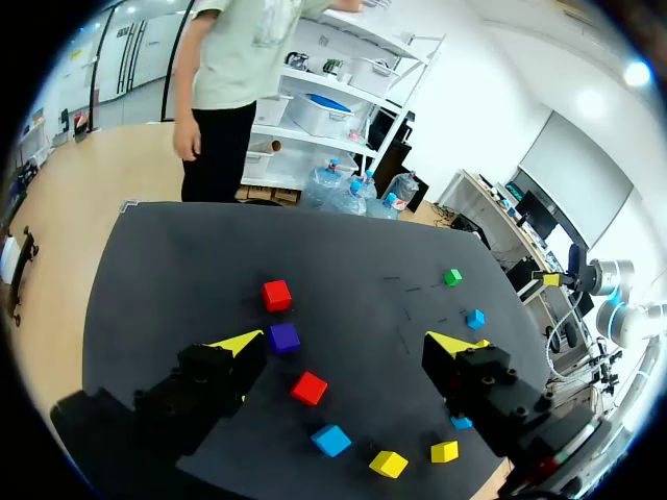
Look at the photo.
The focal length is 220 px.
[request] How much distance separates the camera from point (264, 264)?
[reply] 33.0 centimetres.
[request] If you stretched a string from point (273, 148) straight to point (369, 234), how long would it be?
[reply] 114.4 centimetres.
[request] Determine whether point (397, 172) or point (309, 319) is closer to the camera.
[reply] Point (309, 319).
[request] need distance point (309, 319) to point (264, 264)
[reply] 11.2 centimetres.
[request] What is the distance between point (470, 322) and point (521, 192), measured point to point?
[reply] 326.6 centimetres.
